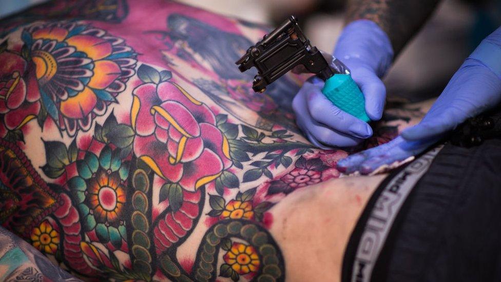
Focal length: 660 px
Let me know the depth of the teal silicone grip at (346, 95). 593 mm
